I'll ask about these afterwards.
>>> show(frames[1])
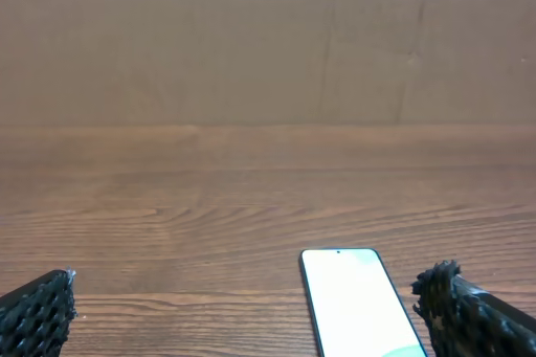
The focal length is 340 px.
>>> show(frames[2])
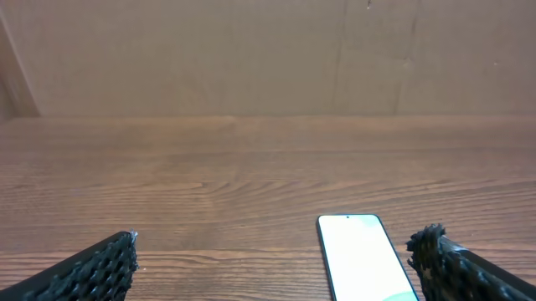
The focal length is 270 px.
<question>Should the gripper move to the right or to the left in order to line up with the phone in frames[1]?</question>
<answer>right</answer>
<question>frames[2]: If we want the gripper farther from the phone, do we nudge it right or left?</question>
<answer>left</answer>
